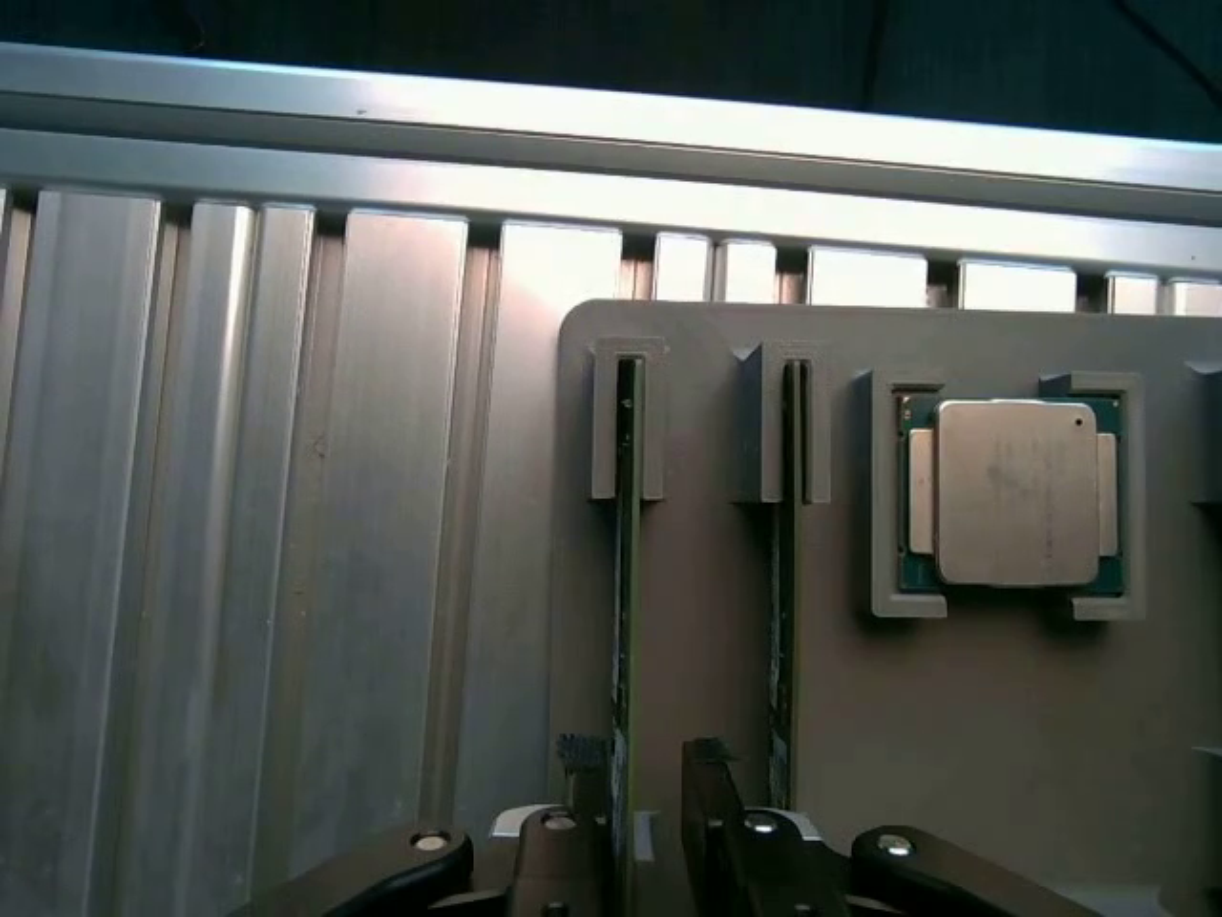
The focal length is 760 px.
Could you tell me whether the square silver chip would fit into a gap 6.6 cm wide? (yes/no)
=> Yes.
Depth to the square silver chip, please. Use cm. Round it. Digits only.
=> 17
